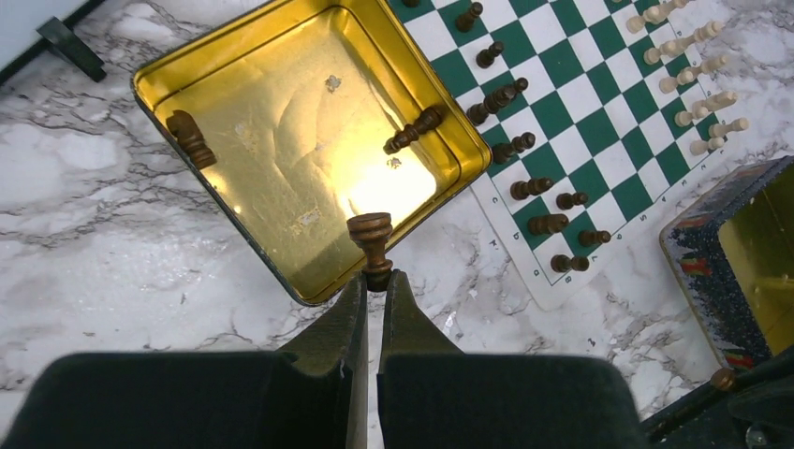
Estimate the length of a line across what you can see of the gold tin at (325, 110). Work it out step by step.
Actual span: about 17.5 cm
Edges: (215, 198), (413, 41)
Span in the image = sqrt((413 - 215)^2 + (198 - 41)^2) = 253 px
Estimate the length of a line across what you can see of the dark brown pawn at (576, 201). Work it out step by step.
Actual span: about 2.8 cm
Edges: (556, 201), (588, 201)
Span in the image = 588 - 556 = 32 px
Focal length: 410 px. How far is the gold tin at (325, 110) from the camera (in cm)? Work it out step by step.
Distance from the camera = focal length * actual span / span in the image = 410 * 17.5 / 253 = 28.4 cm
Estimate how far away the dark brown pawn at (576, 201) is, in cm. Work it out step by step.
Distance from the camera = focal length * actual span / span in the image = 410 * 2.8 / 32 = 35.9 cm
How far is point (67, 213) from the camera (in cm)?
25.2
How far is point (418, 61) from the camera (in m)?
0.287
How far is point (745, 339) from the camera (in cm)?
38.5
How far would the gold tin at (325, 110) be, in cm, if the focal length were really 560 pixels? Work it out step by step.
Distance from the camera = focal length * actual span / span in the image = 560 * 17.5 / 253 = 38.7 cm
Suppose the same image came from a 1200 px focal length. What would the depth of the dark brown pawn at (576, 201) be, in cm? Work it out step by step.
Distance from the camera = focal length * actual span / span in the image = 1200 * 2.8 / 32 = 105.0 cm
